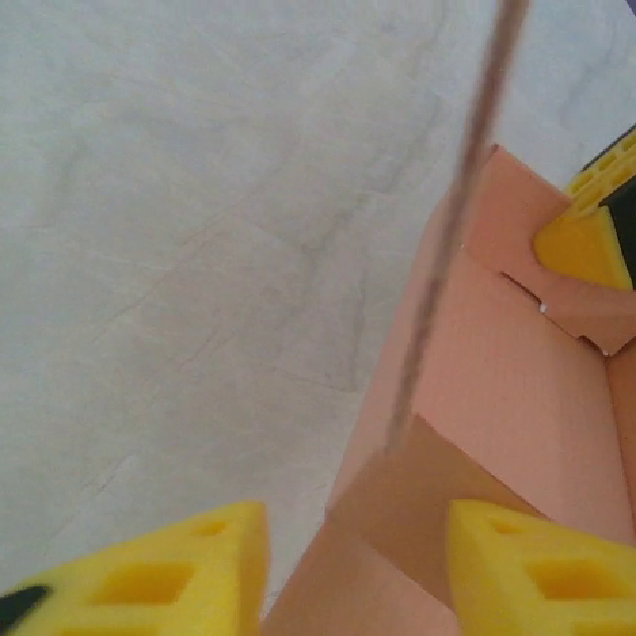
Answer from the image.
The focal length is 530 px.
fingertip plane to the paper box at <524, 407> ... 6.8 cm
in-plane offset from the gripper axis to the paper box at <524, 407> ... 5.2 cm right / 2.2 cm down
